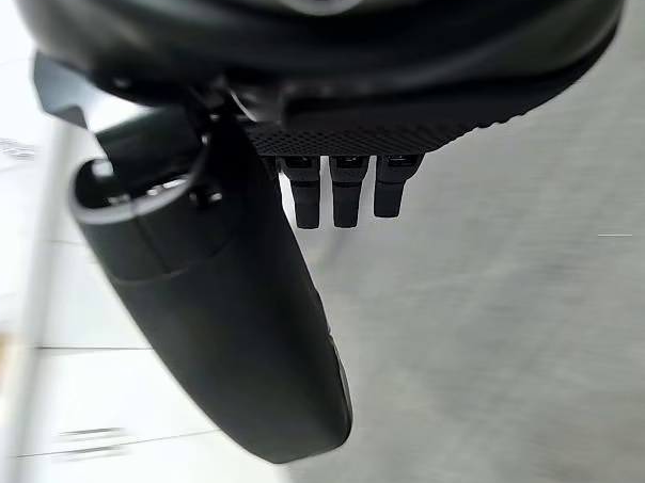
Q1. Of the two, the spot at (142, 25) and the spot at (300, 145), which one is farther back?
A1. the spot at (300, 145)

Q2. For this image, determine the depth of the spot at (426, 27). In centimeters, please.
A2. 4.1 cm

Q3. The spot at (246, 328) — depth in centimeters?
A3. 5.6 cm

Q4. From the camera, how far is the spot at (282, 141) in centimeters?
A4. 7.4 cm

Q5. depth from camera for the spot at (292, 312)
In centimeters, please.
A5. 6.0 cm

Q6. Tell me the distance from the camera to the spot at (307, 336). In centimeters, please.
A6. 6.4 cm

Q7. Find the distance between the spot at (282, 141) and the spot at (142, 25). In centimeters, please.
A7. 3.6 cm

